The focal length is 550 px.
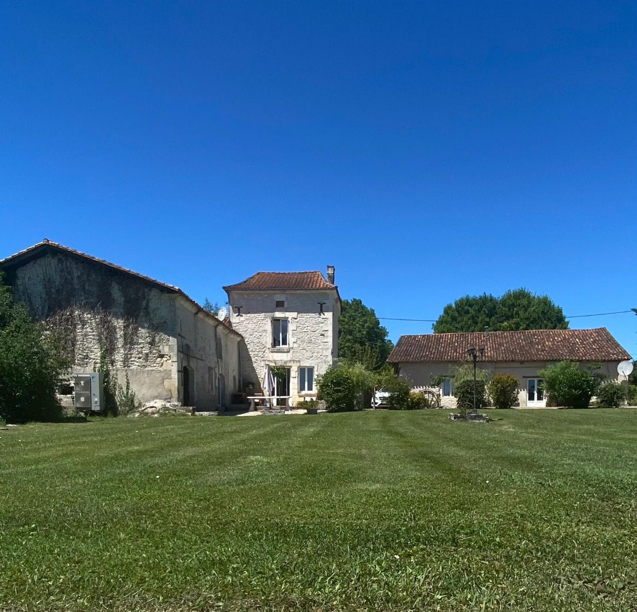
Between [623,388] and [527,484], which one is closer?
[527,484]

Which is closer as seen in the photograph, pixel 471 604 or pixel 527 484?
pixel 471 604

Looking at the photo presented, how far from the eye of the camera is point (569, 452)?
26.5 ft

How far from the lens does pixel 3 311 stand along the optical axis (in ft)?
60.3

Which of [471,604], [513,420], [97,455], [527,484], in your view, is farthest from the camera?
[513,420]

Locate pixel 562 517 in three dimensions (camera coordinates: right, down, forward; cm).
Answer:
(186, 161, 421)

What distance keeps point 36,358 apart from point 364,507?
15.7 metres

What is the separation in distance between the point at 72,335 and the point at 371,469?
17820 mm

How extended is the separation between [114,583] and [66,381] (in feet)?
61.4

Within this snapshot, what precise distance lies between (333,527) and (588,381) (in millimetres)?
26785

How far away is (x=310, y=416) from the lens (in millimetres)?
19281

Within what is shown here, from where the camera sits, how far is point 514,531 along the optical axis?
3.89 metres

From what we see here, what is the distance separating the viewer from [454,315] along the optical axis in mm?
58156

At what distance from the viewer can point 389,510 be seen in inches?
175

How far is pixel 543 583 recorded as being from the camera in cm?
313

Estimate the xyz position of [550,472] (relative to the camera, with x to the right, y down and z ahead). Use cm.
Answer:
(258, 184, 614)

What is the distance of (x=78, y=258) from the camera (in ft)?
69.4

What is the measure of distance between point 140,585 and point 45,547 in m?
1.00

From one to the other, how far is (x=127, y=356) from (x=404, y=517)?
18520mm

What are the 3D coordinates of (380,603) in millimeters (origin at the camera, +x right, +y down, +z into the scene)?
(328, 1581, 2939)

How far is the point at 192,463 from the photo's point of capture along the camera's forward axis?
276 inches

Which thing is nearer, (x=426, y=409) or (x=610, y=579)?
(x=610, y=579)

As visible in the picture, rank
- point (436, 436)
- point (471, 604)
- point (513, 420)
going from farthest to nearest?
point (513, 420)
point (436, 436)
point (471, 604)
